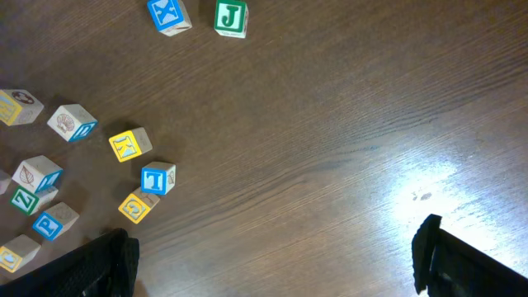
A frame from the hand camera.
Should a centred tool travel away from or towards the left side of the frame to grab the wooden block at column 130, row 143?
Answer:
towards
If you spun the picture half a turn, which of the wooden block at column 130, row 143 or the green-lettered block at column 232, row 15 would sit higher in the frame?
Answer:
the wooden block
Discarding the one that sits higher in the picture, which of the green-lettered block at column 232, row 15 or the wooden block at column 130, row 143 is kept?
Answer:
the wooden block
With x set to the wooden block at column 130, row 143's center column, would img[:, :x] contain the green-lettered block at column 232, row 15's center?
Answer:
no
